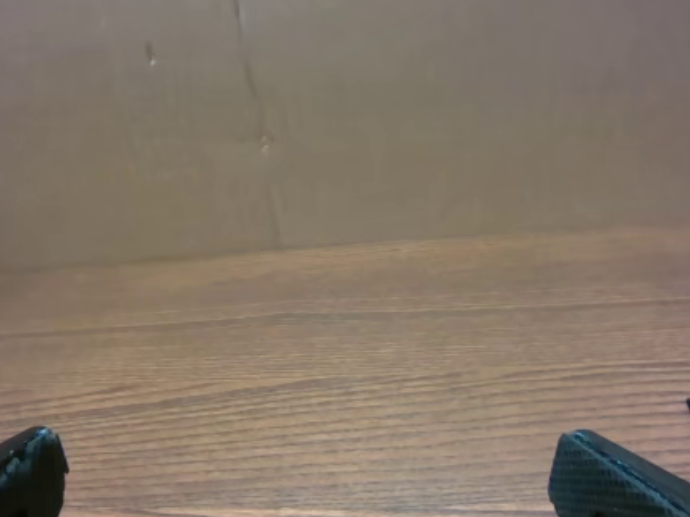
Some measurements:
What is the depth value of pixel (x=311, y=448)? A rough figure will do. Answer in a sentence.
Measured from the camera, pixel (x=311, y=448) is 34 centimeters away.
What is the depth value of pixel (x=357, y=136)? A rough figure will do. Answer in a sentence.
Measured from the camera, pixel (x=357, y=136) is 58 centimeters away.
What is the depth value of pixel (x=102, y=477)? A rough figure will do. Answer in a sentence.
Measured from the camera, pixel (x=102, y=477) is 33 centimeters away.
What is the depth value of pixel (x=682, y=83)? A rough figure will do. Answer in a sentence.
Measured from the camera, pixel (x=682, y=83) is 55 centimeters away.
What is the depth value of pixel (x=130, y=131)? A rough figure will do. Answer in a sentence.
Measured from the camera, pixel (x=130, y=131) is 58 centimeters away.
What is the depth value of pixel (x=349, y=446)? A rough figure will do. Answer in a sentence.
Measured from the camera, pixel (x=349, y=446) is 34 centimeters away.
